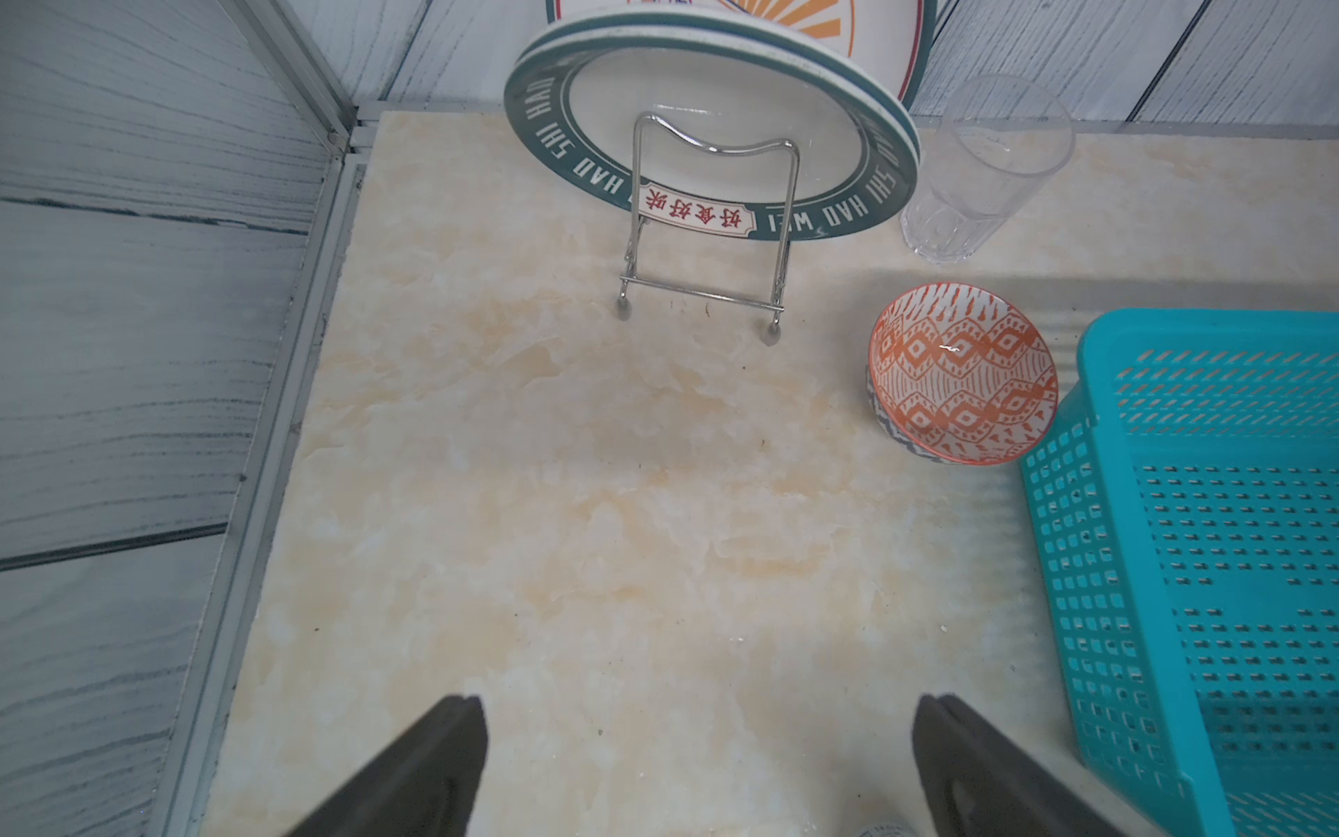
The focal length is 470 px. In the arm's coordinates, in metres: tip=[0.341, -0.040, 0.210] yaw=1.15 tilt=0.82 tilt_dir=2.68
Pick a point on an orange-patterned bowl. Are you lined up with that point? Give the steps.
Orange-patterned bowl: pixel (959, 373)
Spot straight below the gripper: (670, 654)
Gap right in the picture ≈ 0.201 m
Gap up in the picture ≈ 0.171 m
Picture right, in the arm's axes = (cos(yaw), sin(yaw)) = (cos(1.15), sin(1.15)) = (0.408, 0.913)
Picture up, in the arm's axes = (-sin(yaw), cos(yaw)) = (-0.913, 0.408)
Move = gap right · picture right + gap up · picture up = 0.201 · (0.408, 0.913) + 0.171 · (-0.913, 0.408) = (-0.074, 0.253) m
New position = tip + move = (0.341, -0.040) + (-0.074, 0.253) = (0.267, 0.213) m
Length of the move = √((-0.074)² + 0.253²) = 0.264 m
Lined up (within 0.02 m)? 0.264 ≥ 0.02, so no
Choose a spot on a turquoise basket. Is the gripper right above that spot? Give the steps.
Turquoise basket: pixel (1183, 466)
Spot straight below the gripper: (670, 654)
Gap right in the picture ≈ 0.358 m
Gap up in the picture ≈ 0.114 m
Picture right, in the arm's axes = (cos(yaw), sin(yaw)) = (cos(1.15), sin(1.15)) = (0.408, 0.913)
Picture up, in the arm's axes = (-sin(yaw), cos(yaw)) = (-0.913, 0.408)
Move = gap right · picture right + gap up · picture up = 0.358 · (0.408, 0.913) + 0.114 · (-0.913, 0.408) = (0.042, 0.373) m
New position = tip + move = (0.341, -0.040) + (0.042, 0.373) = (0.383, 0.333) m
Length of the move = √(0.042² + 0.373²) = 0.375 m
Lined up (within 0.02 m)? 0.375 ≥ 0.02, so no
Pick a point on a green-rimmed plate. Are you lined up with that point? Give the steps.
Green-rimmed plate: pixel (583, 88)
Spot straight below the gripper: (670, 654)
Gap right in the picture ≈ -0.045 m
Gap up in the picture ≈ 0.231 m
Picture right, in the arm's axes = (cos(yaw), sin(yaw)) = (cos(1.15), sin(1.15)) = (0.408, 0.913)
Picture up, in the arm's axes = (-sin(yaw), cos(yaw)) = (-0.913, 0.408)
Move = gap right · picture right + gap up · picture up = -0.045 · (0.408, 0.913) + 0.231 · (-0.913, 0.408) = (-0.229, 0.053) m
New position = tip + move = (0.341, -0.040) + (-0.229, 0.053) = (0.112, 0.013) m
Length of the move = √((-0.229)² + 0.053²) = 0.235 m
Lined up (within 0.02 m)? 0.235 ≥ 0.02, so no
